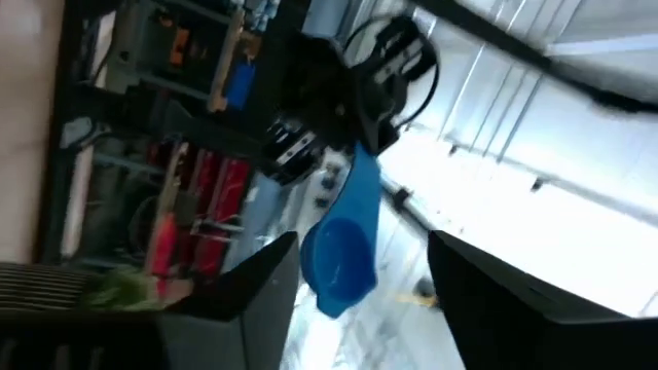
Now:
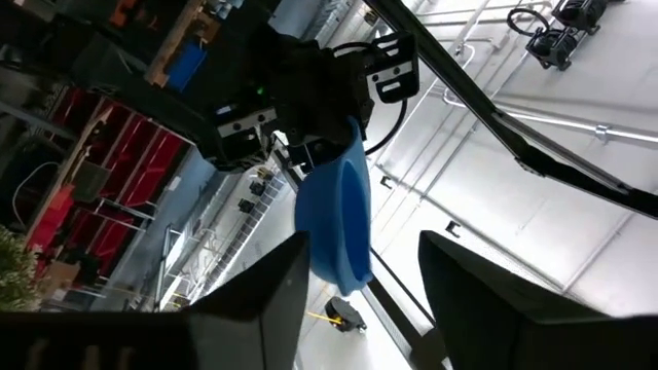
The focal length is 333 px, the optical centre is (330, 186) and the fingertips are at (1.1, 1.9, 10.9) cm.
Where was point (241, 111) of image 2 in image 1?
[289, 140]
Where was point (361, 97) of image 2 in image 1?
[375, 98]
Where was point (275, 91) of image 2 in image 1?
[306, 120]
